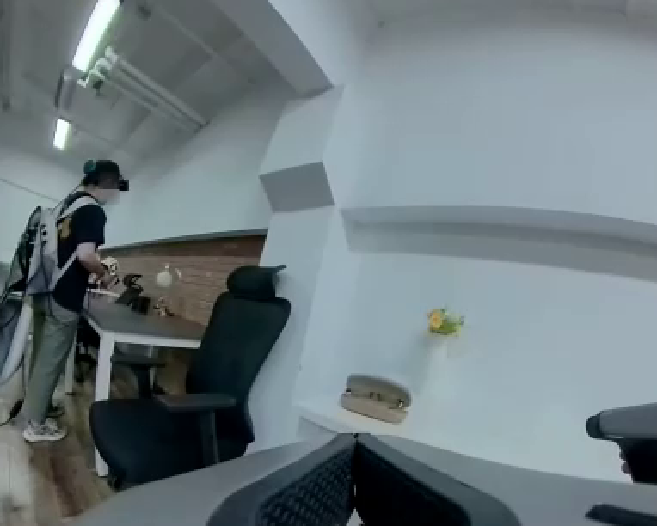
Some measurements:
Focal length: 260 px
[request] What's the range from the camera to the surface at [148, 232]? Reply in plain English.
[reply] That's 258.2 centimeters.
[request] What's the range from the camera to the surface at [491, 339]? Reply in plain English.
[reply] That's 84.4 centimeters.
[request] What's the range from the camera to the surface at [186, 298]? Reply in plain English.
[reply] That's 200.2 centimeters.
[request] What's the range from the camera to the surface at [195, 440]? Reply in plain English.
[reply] That's 71.1 centimeters.
